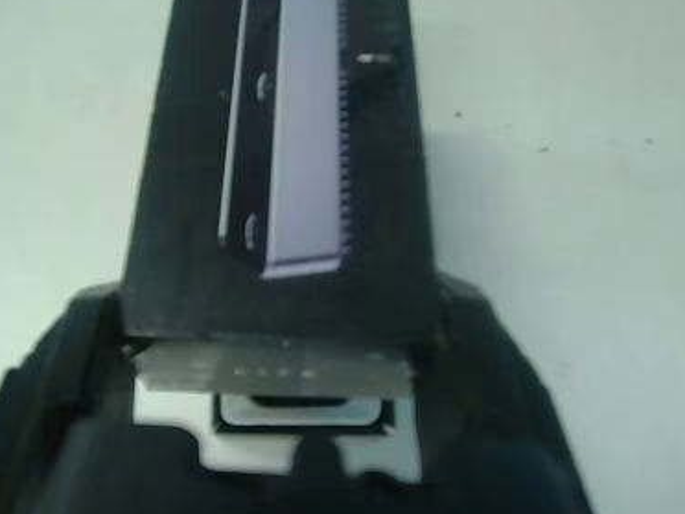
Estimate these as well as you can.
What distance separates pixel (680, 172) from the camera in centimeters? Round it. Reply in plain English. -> The camera is 21 centimeters from pixel (680, 172).
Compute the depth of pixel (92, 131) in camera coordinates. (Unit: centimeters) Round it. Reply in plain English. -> Roughly 19 centimeters from the viewpoint.
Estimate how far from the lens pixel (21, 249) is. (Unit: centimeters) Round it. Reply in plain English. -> Close to 17 centimeters.
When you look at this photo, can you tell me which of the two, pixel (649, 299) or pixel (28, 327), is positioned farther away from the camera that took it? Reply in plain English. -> I'd go with pixel (649, 299).
